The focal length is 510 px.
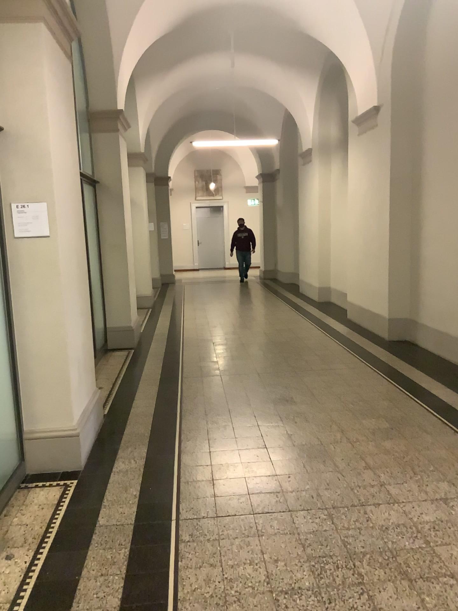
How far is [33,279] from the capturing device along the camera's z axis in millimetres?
3197

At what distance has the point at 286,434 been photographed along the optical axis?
12.4ft

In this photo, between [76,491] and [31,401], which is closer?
[76,491]

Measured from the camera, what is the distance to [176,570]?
2.33m

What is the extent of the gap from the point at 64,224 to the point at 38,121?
0.62 metres

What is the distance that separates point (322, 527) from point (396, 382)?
2.49 meters

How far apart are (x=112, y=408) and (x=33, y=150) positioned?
2278 mm

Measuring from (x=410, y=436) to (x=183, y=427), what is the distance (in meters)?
1.68

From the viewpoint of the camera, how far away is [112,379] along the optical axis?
4648 mm

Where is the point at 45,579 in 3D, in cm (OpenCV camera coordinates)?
(-82, 126, 228)

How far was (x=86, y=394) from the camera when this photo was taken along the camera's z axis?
372cm

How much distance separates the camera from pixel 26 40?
3.00 meters

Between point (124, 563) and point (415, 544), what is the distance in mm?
1388

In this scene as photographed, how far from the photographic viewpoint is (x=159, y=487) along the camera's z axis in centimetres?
305

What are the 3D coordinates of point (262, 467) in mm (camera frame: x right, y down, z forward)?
(221, 1084, 3258)

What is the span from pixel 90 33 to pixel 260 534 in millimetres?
3716

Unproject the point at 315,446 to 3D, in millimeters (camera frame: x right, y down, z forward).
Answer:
(606, 1029, 3543)

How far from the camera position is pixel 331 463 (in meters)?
3.28

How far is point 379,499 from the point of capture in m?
2.84
